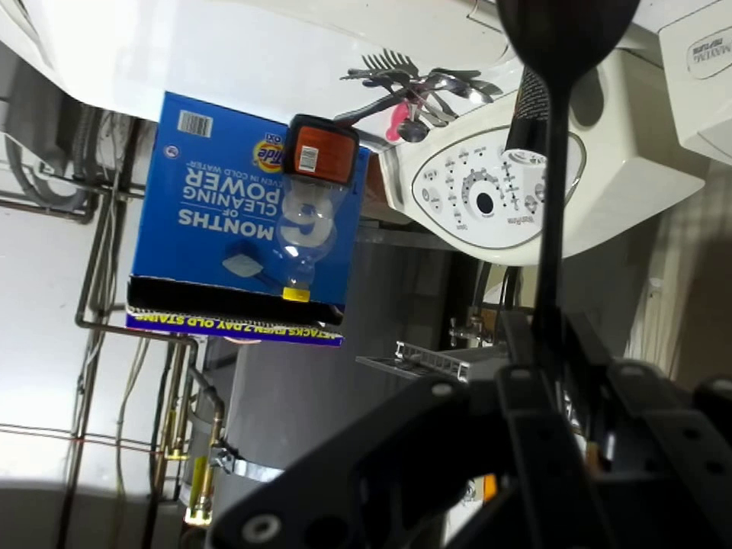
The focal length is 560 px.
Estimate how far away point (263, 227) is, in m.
0.795
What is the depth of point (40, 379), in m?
1.975
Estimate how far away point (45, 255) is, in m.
1.999
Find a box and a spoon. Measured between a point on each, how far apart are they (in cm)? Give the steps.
Box: pixel (219, 264), depth ≈ 76.7 cm
Spoon: pixel (564, 33), depth ≈ 16.0 cm
Difference in the image plane ≈ 35.1 cm
Depth difference = 76.7 − 16.0 = 60.7 cm
Straight-line distance = √(difference in the image plane² + depth difference²) = √(35.1² + 60.7²) = 70.1 cm
